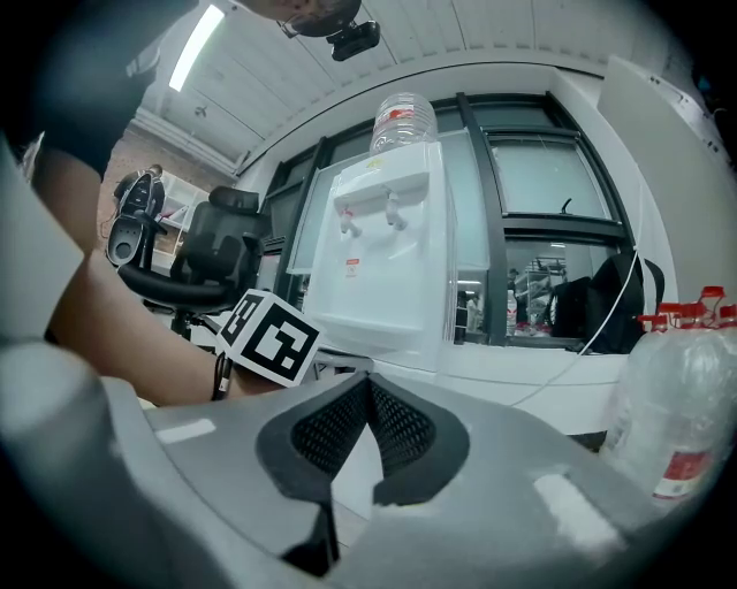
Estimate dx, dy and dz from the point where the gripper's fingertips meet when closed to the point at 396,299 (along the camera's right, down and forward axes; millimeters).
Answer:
(53, -33, 189)

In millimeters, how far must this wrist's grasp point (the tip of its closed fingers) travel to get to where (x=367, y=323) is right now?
159

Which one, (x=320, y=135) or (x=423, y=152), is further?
(x=320, y=135)

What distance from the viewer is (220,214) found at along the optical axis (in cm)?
84.1

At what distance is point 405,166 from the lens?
303mm

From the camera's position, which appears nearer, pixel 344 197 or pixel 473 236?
pixel 344 197

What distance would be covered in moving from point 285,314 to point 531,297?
1084mm

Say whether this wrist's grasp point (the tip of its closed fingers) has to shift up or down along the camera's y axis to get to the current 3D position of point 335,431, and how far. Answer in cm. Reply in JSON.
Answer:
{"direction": "down", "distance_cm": 1.8}

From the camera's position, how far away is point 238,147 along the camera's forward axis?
195.5cm

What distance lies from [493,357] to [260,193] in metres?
2.838

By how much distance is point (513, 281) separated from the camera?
0.767m

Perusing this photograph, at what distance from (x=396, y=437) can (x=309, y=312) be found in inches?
12.92

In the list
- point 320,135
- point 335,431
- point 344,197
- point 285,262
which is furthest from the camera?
point 320,135

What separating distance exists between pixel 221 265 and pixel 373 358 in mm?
1027

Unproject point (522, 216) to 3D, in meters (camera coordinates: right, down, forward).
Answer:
(0.818, -0.384, 0.722)

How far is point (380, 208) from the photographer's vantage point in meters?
0.361

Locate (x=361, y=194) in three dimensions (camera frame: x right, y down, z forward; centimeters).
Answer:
(-2.0, -21.0, 36.4)

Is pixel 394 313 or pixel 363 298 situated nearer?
pixel 394 313

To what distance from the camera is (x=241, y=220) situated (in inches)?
35.86

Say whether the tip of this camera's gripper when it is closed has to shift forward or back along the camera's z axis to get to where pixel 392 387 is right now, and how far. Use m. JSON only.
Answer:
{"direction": "back", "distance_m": 0.023}

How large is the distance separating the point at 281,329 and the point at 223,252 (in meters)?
1.043

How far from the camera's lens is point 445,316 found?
236 mm

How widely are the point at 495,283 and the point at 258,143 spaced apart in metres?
3.444

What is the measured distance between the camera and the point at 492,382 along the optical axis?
1.514ft

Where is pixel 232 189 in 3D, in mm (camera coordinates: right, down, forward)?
(-905, -651, 876)

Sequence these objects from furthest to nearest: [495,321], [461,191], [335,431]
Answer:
1. [461,191]
2. [495,321]
3. [335,431]

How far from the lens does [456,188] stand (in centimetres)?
98.7
